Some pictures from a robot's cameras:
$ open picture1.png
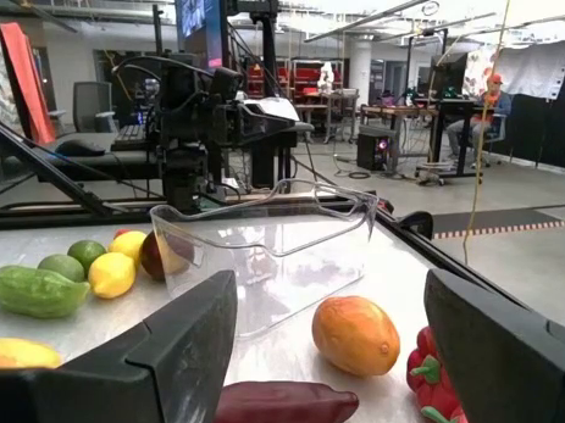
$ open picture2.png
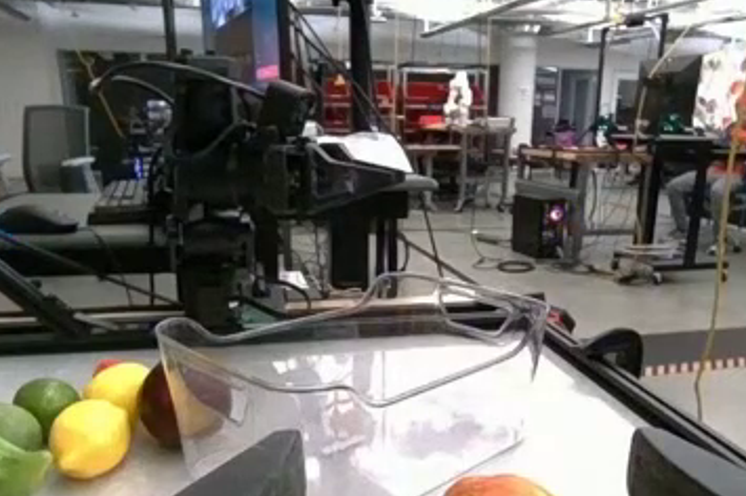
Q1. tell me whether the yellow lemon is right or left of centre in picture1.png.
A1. left

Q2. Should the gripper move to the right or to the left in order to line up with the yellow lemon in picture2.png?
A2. left

